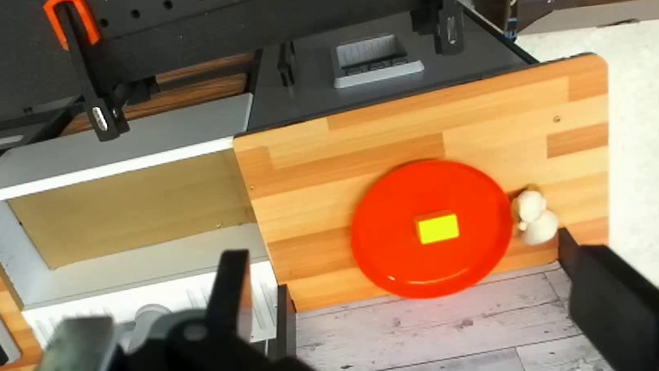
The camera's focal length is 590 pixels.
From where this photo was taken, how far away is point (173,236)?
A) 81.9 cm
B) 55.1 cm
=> A) 81.9 cm
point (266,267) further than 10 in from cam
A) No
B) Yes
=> B) Yes
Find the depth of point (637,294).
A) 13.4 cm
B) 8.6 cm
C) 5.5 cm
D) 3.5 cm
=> A) 13.4 cm
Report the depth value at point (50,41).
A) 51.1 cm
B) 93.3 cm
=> A) 51.1 cm
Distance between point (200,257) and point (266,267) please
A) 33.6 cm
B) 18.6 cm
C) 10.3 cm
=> C) 10.3 cm
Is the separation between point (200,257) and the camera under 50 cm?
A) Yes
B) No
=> B) No
